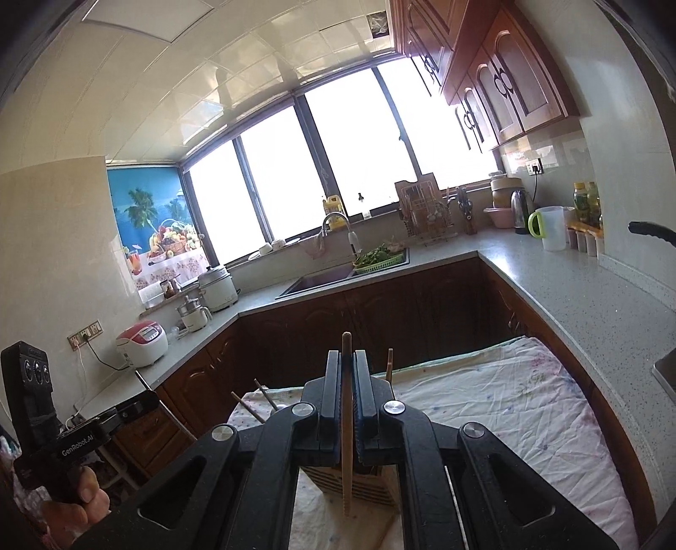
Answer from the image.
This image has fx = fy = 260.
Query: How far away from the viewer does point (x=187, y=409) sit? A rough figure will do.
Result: 1.0 m
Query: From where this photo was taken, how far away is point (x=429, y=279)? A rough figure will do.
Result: 1.2 m
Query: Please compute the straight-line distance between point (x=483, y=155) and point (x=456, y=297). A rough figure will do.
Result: 1.2 m
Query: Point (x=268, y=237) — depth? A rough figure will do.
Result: 2.1 m
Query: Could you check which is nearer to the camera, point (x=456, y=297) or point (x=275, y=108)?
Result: Point (x=456, y=297)
